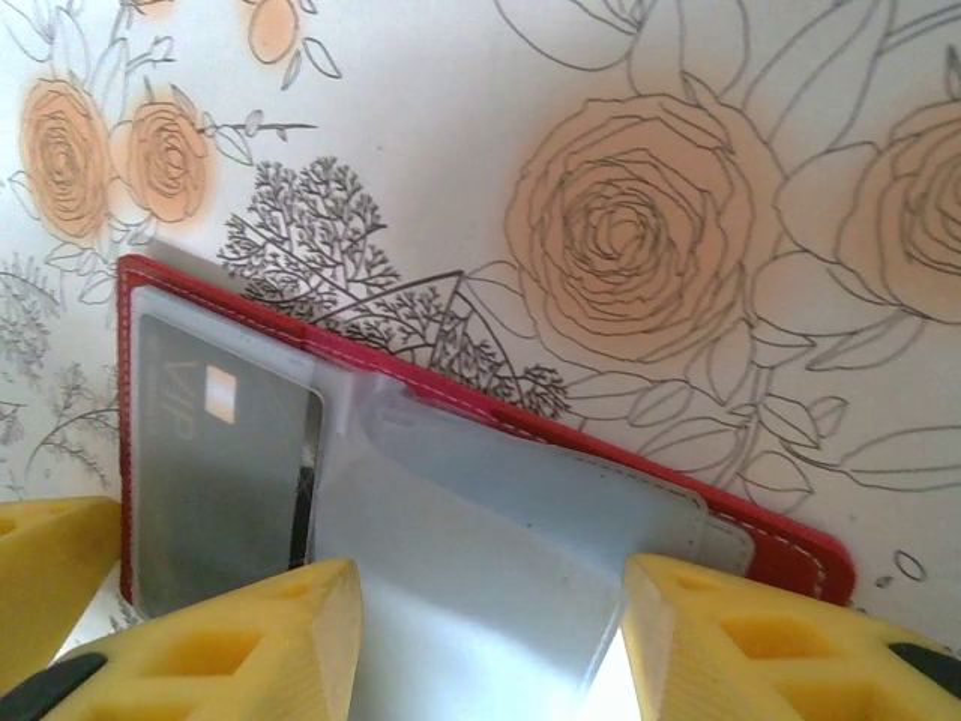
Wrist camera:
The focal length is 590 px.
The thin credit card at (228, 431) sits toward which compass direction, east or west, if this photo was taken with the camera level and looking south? East
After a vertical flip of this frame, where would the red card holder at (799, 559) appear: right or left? Right
